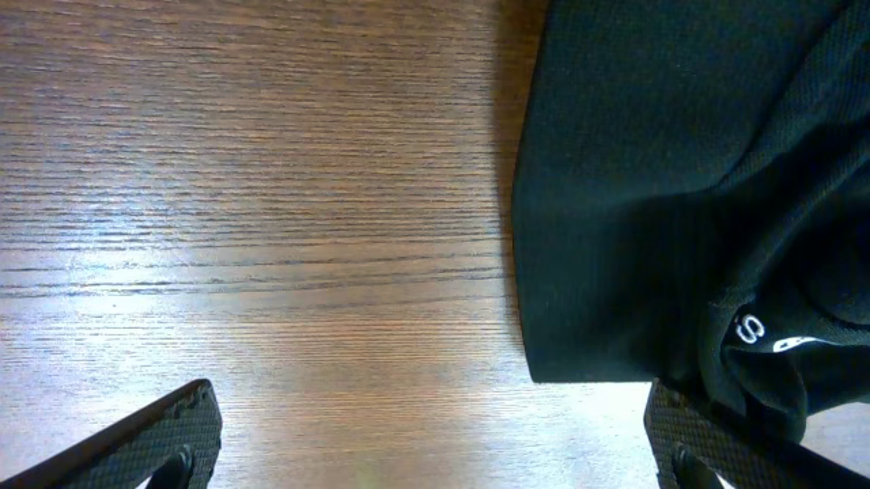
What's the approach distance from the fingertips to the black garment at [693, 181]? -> That'd be 6.0 cm.
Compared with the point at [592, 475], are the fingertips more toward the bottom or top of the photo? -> The fingertips are closer to the top edge than the point at [592, 475].
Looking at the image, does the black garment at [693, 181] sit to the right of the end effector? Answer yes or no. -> yes
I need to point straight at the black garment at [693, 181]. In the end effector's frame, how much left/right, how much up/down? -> Move 8.0 cm right and 3.0 cm up.
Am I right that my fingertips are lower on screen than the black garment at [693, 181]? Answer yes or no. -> Yes.
